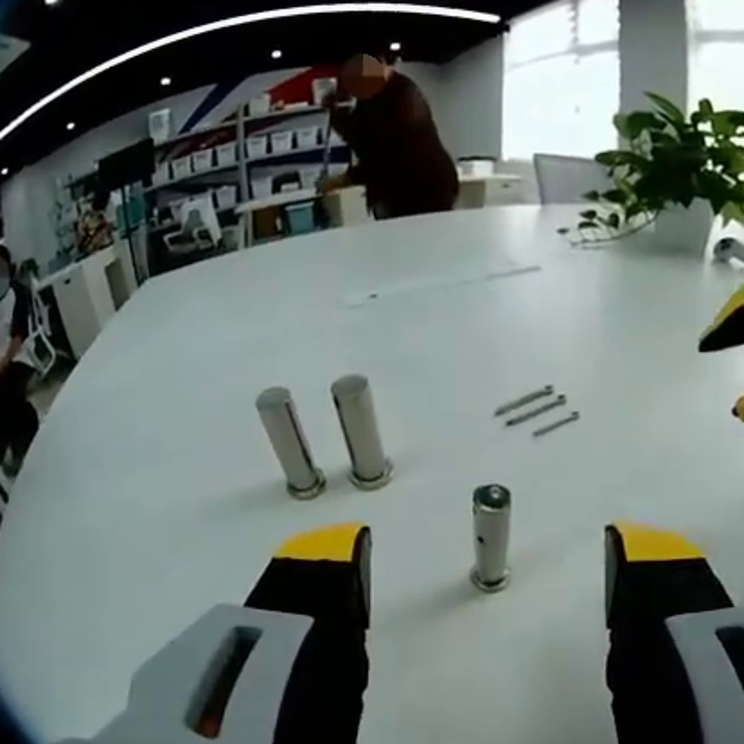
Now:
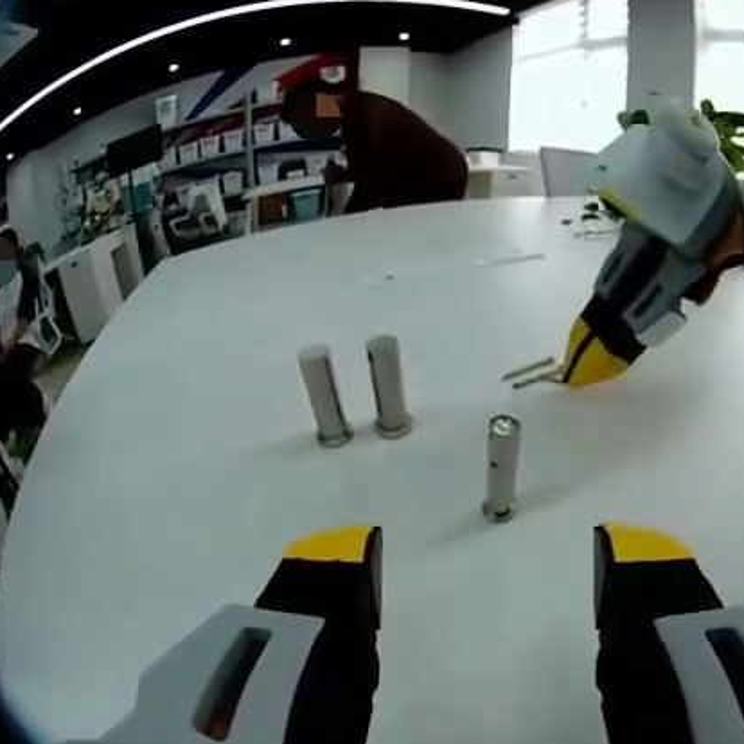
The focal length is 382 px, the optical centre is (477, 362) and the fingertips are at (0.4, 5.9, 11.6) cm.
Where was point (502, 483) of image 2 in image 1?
[493, 553]
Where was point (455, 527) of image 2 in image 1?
[443, 594]
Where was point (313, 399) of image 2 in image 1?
[277, 448]
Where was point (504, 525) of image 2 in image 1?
[496, 594]
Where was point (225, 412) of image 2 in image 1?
[194, 453]
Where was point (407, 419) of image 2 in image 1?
[385, 467]
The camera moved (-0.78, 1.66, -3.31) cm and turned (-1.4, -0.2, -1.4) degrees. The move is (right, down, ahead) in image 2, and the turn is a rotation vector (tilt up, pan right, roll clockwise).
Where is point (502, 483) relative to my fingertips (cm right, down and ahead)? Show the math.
In image 1: (493, 553)
Lens distortion: too large to triangulate
Estimated depth: about 17.4 cm
Right of the camera: about 1.2 cm
Down from the camera: about 5.7 cm
From the fingertips = (right, down, depth) - fingertips = (1.2, 5.7, 17.4) - (0.4, 5.9, 11.6) = (0.8, -0.2, 5.8) cm
Between the fingers? no
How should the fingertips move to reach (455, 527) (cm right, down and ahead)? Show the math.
In image 1: (443, 594)
Lens distortion: too large to triangulate
Estimated depth: about 18.5 cm
Right of the camera: about -1.2 cm
Down from the camera: about 8.6 cm
From the fingertips = (right, down, depth) - fingertips = (-1.2, 8.6, 18.5) - (0.4, 5.9, 11.6) = (-1.6, 2.7, 6.9) cm
Between the fingers? no
